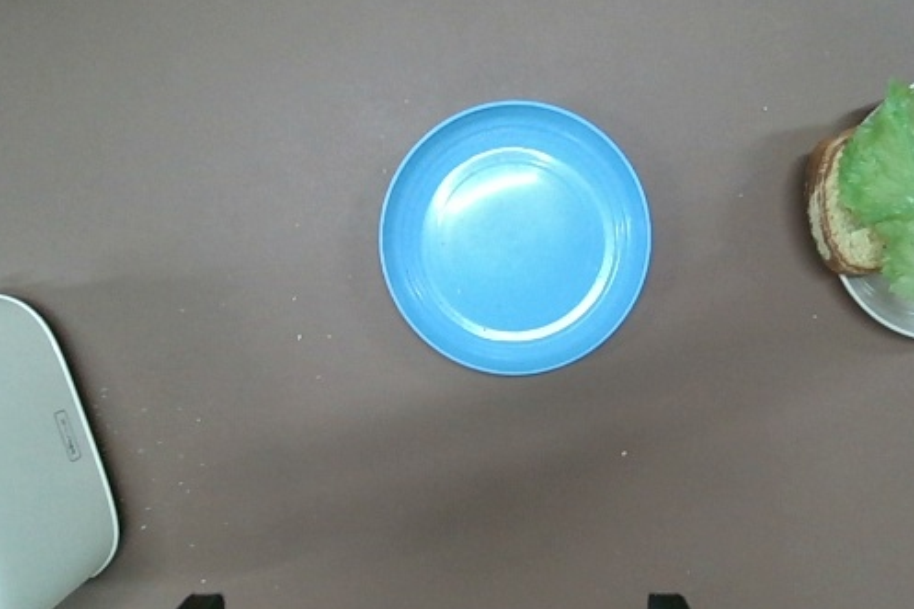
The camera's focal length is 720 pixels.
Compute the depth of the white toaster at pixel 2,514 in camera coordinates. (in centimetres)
Estimated at 42.7 cm.
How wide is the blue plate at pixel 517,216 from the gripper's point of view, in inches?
The blue plate at pixel 517,216: about 7.8 in.
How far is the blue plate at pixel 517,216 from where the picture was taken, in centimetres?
53.1 cm.
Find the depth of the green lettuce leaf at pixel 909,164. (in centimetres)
48.0 cm from the camera.
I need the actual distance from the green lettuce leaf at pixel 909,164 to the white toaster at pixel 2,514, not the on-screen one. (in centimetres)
I'd say 62.3 cm.
